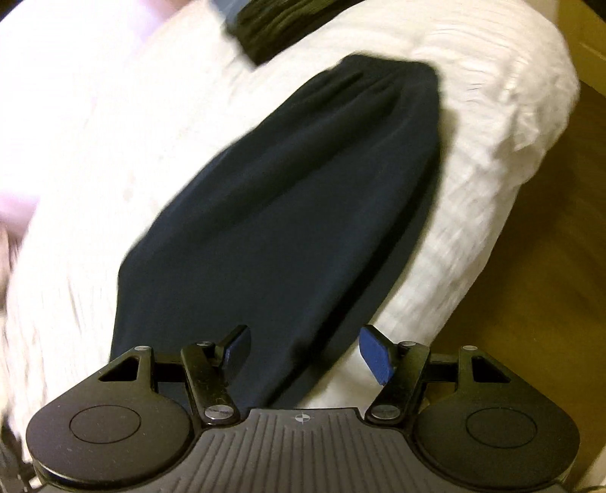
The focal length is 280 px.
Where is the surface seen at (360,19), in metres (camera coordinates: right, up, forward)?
(0.101, 0.370, 0.316)

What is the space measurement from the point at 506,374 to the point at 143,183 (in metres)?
0.511

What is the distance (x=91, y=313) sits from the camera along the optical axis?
0.397m

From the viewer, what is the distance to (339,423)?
54 millimetres

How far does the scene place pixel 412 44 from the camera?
10.30 inches

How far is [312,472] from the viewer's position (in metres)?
0.041

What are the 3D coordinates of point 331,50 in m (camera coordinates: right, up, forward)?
(0.051, 0.292, 0.321)

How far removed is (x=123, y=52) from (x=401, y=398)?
1.437 m

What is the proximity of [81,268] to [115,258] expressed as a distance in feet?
0.509

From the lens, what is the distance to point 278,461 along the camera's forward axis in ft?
0.142

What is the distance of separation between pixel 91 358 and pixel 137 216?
0.849 ft

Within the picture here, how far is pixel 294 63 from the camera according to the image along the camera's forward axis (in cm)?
34.6

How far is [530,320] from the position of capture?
56.1 centimetres

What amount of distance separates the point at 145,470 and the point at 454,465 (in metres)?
0.058

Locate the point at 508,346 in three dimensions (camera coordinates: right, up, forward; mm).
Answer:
(570, -239, 570)

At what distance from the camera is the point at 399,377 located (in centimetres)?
7.2

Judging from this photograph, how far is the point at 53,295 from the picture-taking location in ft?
1.661
